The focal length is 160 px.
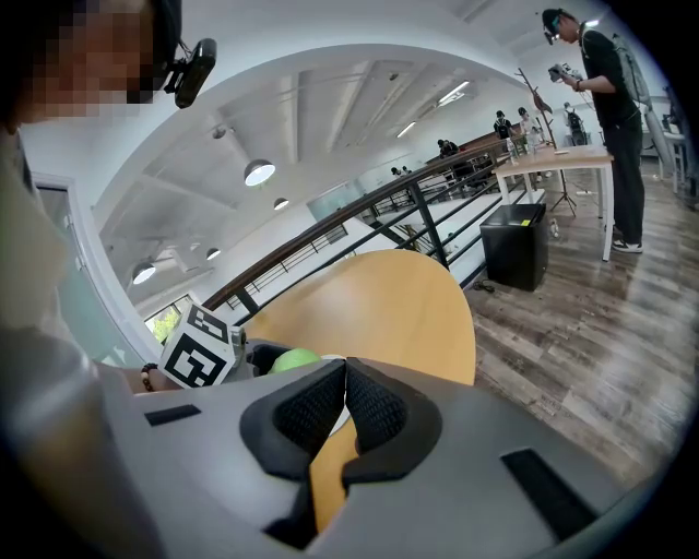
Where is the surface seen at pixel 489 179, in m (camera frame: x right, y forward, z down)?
(3.033, 2.603, -2.046)

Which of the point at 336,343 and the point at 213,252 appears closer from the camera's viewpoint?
the point at 336,343

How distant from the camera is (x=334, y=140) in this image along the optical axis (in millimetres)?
5042

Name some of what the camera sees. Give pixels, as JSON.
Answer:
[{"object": "cabbage", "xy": [292, 359]}]

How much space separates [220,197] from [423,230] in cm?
596.8

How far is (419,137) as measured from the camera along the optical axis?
230.63 inches

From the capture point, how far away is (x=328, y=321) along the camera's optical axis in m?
0.430

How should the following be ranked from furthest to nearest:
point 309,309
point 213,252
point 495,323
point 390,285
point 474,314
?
point 213,252, point 474,314, point 495,323, point 309,309, point 390,285

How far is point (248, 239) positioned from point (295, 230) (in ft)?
6.351

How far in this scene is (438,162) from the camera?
107.0 cm

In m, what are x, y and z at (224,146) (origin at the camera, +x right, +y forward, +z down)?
(-2.754, 2.588, -2.846)

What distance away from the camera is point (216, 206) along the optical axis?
438.1cm

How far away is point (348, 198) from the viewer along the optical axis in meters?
6.675

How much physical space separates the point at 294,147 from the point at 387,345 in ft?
20.132

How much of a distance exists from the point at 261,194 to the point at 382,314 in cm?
690.7

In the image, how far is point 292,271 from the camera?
252.70 inches

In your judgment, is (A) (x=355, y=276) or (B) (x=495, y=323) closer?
(A) (x=355, y=276)

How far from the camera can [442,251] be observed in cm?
120.5
